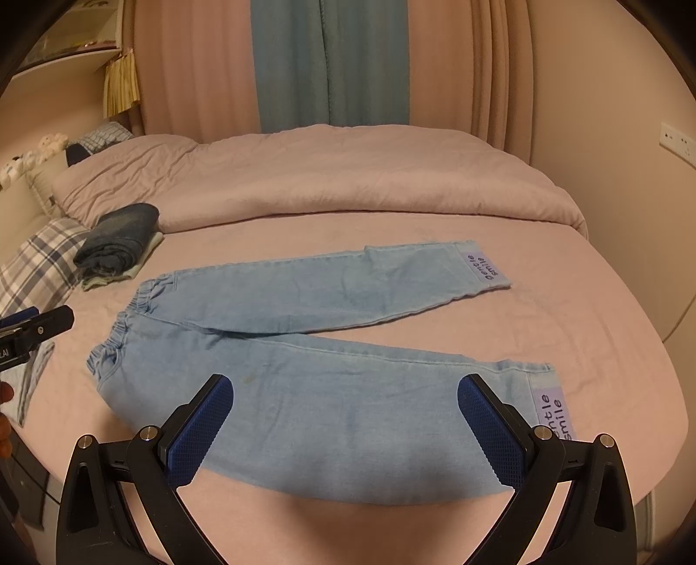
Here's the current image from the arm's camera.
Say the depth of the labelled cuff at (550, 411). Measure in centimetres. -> ~21.5 centimetres.
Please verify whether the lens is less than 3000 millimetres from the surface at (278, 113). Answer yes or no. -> Yes.
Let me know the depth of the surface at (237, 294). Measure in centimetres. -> ~37.5 centimetres.
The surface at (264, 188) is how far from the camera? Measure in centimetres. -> ~57.5 centimetres.
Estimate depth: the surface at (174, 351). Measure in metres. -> ~0.301 metres.
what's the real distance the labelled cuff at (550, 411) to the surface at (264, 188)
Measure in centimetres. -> ~67.7 centimetres.
